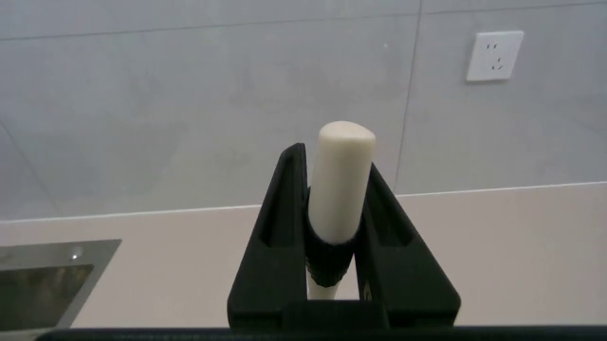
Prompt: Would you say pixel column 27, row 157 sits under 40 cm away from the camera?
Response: No

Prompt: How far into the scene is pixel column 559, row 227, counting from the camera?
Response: Approx. 57.3 cm

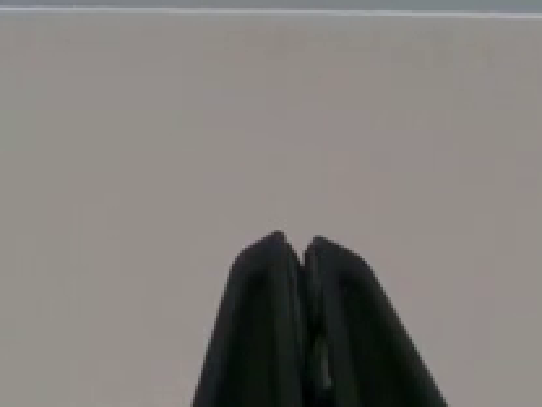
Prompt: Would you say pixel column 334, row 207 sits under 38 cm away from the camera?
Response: No

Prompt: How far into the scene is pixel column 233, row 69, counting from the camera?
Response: Approx. 63.0 cm

